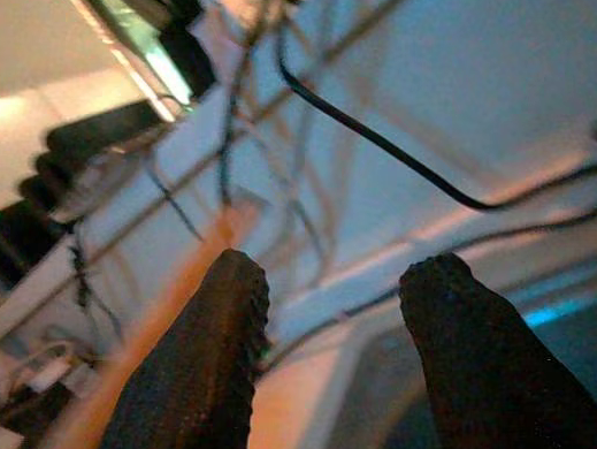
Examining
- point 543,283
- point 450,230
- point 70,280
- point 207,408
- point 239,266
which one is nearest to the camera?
point 207,408

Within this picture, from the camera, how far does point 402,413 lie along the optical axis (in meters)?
0.286

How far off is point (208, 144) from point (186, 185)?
0.245ft

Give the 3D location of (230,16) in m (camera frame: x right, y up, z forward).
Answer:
(-0.050, 0.154, 0.342)

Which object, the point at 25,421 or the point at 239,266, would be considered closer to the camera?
the point at 239,266

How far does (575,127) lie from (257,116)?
0.233 metres

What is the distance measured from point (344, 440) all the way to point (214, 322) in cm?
25.3

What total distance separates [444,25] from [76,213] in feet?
1.212

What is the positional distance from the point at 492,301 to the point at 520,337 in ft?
0.034

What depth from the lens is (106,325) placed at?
62.2cm

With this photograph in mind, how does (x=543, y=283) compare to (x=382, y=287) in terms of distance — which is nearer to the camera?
(x=543, y=283)

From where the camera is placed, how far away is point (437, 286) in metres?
0.089

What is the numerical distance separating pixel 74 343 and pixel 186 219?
34.6 cm

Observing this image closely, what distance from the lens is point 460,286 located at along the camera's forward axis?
0.283 feet

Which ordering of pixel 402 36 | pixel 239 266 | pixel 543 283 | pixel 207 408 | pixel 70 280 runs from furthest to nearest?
pixel 70 280, pixel 402 36, pixel 543 283, pixel 239 266, pixel 207 408

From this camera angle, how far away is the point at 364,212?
0.405 meters

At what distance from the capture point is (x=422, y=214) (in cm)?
38.5

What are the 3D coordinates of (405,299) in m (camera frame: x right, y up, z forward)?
(0.023, -0.016, 0.099)

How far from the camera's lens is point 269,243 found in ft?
1.496

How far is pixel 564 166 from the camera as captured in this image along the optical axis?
1.060 feet

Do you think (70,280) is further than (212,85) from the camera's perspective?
Yes

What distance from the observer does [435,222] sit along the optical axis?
38.3 cm

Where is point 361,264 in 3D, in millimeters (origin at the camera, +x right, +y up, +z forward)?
(59, -37, 428)
